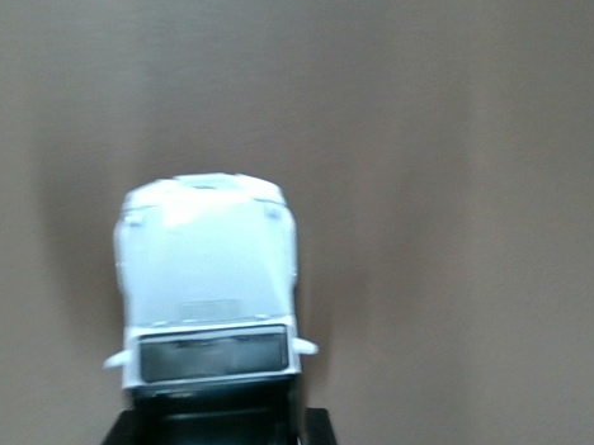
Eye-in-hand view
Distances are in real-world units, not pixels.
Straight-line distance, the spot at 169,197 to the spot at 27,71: 0.060 m.
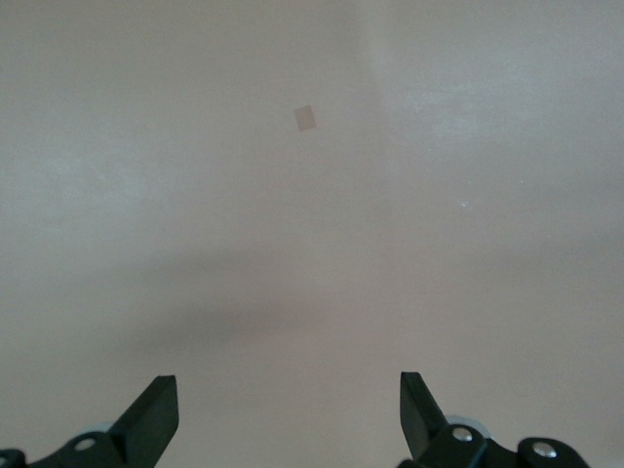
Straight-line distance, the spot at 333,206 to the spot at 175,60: 0.280 m.
